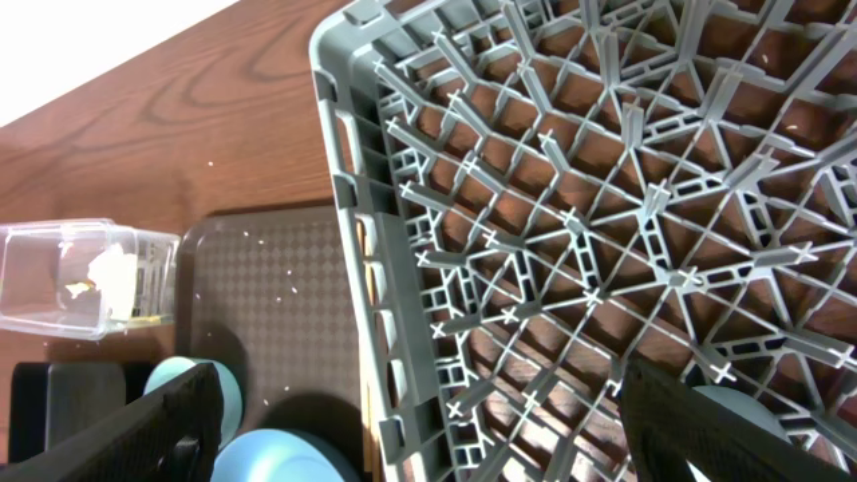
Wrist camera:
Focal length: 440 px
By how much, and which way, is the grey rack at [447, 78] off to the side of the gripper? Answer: The horizontal offset in the image from the tool tip to the grey rack at [447, 78] is 0.8 inches right.
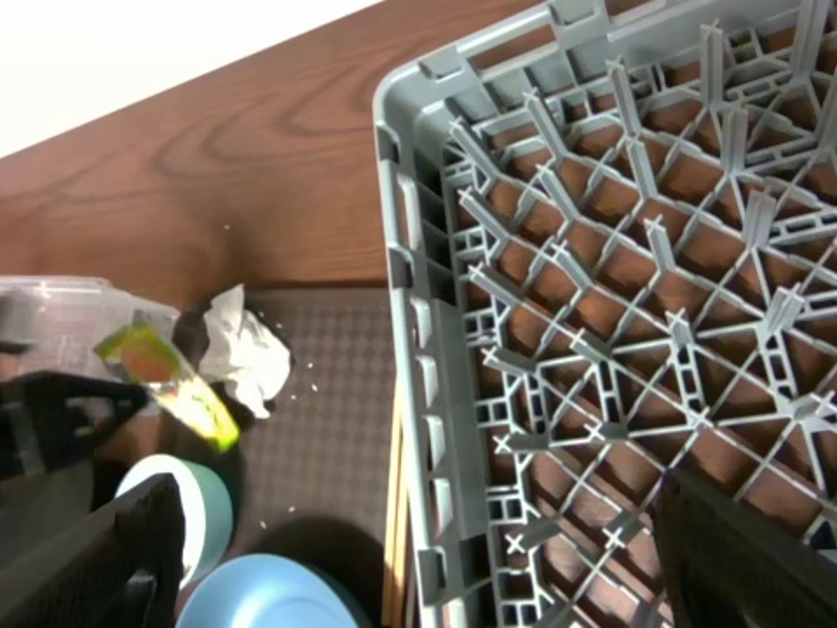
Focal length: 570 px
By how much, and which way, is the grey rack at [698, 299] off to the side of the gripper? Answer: The horizontal offset in the image from the tool tip to the grey rack at [698, 299] is 7.0 inches right.
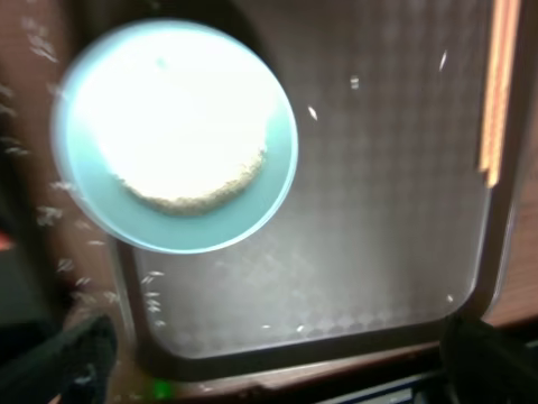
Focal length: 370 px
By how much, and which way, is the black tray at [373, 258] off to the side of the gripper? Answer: The horizontal offset in the image from the tool tip to the black tray at [373, 258] is 2.9 inches right.
